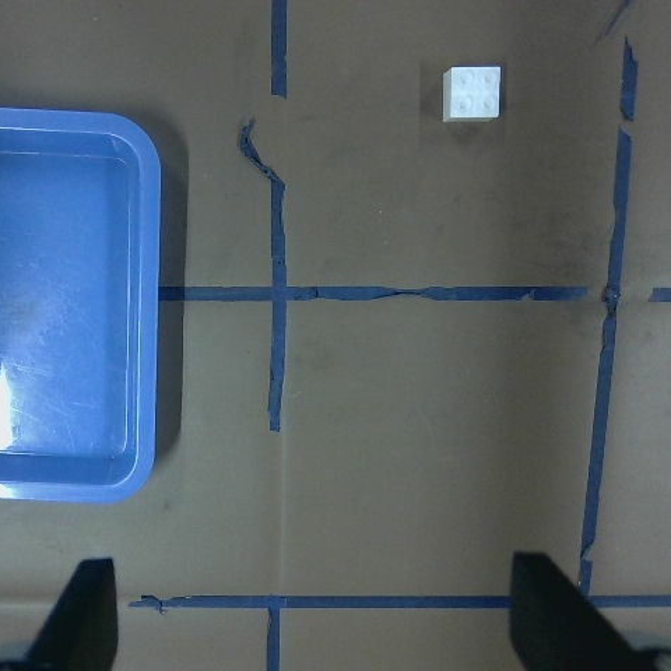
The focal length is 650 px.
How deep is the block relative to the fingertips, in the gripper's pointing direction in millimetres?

Approximately 283 mm

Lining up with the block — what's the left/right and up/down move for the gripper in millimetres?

Right 123 mm, up 187 mm

